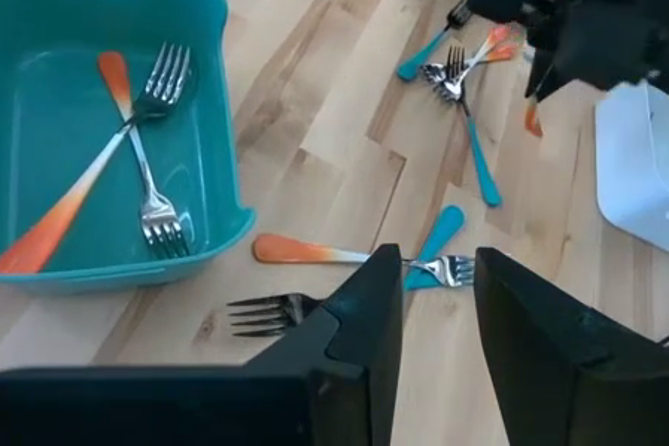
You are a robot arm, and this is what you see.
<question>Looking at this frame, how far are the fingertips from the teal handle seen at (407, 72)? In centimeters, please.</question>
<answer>38.8cm.</answer>
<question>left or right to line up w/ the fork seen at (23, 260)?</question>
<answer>Left.</answer>
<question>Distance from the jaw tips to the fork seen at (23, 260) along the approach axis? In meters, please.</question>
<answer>0.111m.</answer>
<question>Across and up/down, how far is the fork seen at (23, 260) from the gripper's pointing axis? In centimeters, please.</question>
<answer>Left by 19.4cm and down by 6.1cm.</answer>
